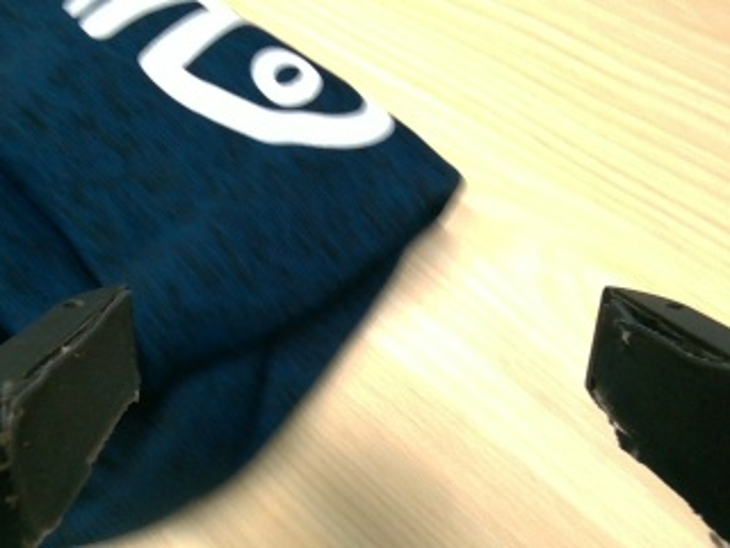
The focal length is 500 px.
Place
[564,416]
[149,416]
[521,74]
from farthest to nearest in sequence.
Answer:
[521,74] > [564,416] > [149,416]

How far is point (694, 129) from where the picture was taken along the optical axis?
21.8 centimetres

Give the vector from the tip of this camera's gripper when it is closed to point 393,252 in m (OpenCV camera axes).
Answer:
(0.011, -0.014, 0.060)

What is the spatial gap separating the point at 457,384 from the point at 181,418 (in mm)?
84

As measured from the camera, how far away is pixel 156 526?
13.3cm

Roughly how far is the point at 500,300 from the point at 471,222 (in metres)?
0.032

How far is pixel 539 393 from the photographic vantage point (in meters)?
0.160

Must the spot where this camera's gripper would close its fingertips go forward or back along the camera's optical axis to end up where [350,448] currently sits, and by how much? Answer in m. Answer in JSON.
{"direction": "forward", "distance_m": 0.034}

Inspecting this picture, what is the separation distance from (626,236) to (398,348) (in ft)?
0.317

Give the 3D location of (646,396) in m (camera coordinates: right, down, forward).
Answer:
(0.043, 0.019, 0.081)

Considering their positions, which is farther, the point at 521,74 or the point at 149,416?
the point at 521,74

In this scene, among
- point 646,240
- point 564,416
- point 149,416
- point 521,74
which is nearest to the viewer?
point 149,416

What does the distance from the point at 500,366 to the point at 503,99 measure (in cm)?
11.8

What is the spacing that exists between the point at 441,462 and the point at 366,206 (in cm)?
8.3

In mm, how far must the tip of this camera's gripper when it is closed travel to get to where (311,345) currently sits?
50

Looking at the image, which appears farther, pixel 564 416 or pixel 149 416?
pixel 564 416

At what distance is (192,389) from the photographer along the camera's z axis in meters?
0.142

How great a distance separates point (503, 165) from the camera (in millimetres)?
200

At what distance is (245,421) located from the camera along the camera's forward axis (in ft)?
0.473

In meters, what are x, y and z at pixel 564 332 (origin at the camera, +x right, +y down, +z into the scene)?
(0.065, 0.019, 0.170)

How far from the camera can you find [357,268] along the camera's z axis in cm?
16.2

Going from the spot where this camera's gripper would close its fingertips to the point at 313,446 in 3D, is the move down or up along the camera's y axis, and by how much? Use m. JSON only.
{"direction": "down", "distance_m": 0.045}

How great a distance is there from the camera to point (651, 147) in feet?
0.694

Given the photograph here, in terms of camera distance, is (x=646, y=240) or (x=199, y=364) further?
(x=646, y=240)

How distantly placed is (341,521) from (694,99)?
225 millimetres

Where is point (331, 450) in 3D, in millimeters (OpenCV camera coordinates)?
(-10, 52, 146)

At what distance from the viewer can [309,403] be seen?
0.151m
